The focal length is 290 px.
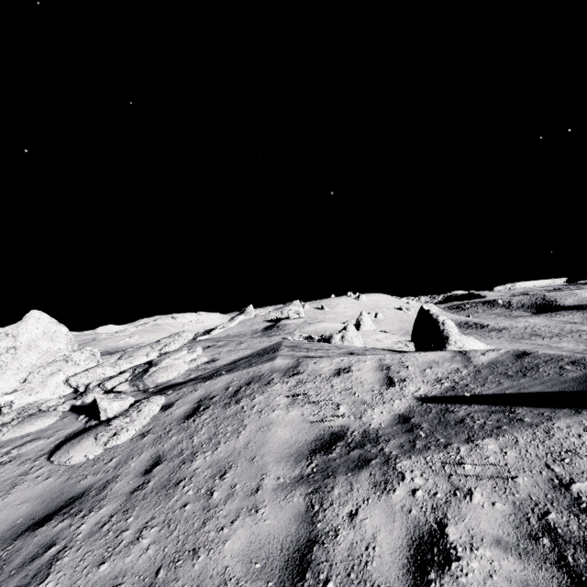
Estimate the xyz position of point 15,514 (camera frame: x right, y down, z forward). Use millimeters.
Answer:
(-4298, 3406, 4531)

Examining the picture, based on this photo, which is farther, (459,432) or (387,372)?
(387,372)

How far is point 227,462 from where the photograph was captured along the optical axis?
430cm

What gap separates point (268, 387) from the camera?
6.21 meters

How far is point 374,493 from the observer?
3.23 metres

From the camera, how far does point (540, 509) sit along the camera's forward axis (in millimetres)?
2691

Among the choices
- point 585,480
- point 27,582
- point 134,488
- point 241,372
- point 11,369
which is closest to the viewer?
point 585,480

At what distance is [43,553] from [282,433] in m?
3.27

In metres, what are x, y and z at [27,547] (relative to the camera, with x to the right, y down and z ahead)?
(-3.48, 3.31, 3.83)

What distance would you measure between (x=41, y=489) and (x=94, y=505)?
1.63 m

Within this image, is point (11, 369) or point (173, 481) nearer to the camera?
point (173, 481)

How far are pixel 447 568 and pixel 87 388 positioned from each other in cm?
1039

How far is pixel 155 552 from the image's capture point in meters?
3.22

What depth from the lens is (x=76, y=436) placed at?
648 cm

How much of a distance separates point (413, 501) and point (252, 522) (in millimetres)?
1744

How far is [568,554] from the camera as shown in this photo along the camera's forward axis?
2332 mm

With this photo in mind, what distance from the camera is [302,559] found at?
9.05ft

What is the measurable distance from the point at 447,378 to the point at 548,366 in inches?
69.9

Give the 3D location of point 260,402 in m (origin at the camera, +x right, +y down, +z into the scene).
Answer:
(-0.63, 2.11, 5.71)

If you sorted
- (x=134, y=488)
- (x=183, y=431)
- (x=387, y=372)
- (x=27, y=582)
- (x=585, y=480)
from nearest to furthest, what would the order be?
(x=585, y=480)
(x=27, y=582)
(x=134, y=488)
(x=183, y=431)
(x=387, y=372)

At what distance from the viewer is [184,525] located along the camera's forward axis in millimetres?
3463

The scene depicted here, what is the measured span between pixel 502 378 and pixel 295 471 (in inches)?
170
